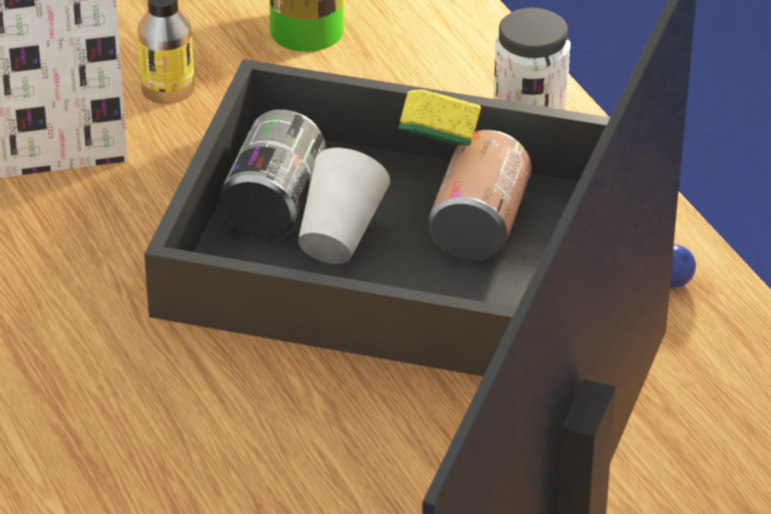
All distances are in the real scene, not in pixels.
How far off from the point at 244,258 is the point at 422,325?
0.722ft

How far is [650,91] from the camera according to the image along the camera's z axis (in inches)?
80.43

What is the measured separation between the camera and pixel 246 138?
8.592ft

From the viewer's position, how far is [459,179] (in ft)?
8.339

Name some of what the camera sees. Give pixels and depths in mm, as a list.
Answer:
- can [480, 196]: 2520 mm

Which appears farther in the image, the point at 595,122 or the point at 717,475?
the point at 595,122

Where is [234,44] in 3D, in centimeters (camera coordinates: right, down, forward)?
(-15.4, -21.5, 282.6)

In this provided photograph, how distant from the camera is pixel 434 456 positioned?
2.372 meters

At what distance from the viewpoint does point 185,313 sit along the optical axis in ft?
8.180

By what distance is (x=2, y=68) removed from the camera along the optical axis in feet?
8.461

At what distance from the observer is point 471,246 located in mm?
2547

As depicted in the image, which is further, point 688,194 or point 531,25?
point 688,194

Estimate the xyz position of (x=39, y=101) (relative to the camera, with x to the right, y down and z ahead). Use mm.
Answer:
(-324, -146, 2612)

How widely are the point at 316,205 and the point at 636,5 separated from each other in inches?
69.85

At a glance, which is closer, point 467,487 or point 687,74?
point 467,487

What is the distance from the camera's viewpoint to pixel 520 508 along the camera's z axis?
1928 mm

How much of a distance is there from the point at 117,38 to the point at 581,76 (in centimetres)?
159.1

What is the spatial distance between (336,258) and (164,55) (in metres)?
0.307
